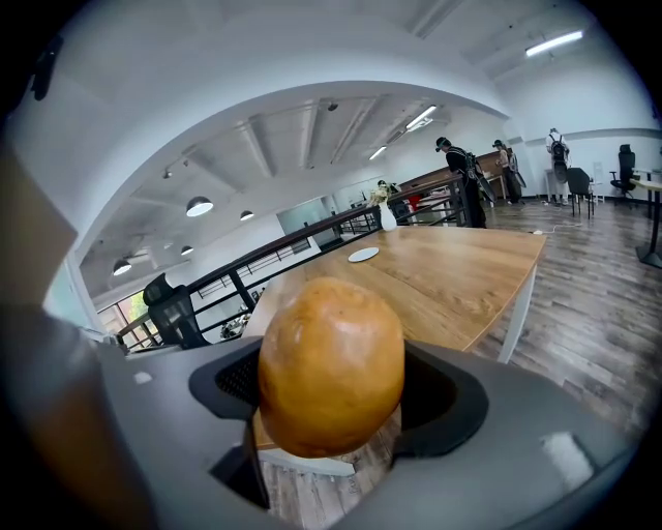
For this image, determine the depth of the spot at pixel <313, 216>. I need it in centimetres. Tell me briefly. I'd say 712 cm.
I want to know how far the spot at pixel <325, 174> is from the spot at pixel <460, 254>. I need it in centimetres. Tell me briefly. Somewhere around 741 cm.
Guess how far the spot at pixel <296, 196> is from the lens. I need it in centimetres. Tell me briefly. Somewhere near 660 cm.
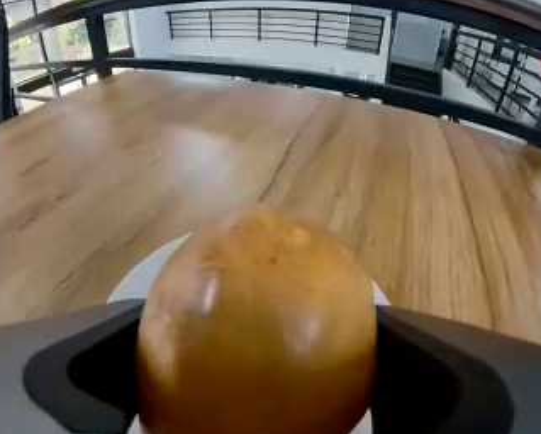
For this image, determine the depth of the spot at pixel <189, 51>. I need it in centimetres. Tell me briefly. I'd say 597 cm.
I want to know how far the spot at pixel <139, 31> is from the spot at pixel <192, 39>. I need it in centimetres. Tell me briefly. Somewhere around 147 cm.
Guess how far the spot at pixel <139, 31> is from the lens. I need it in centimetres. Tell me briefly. Somewhere near 523 cm.
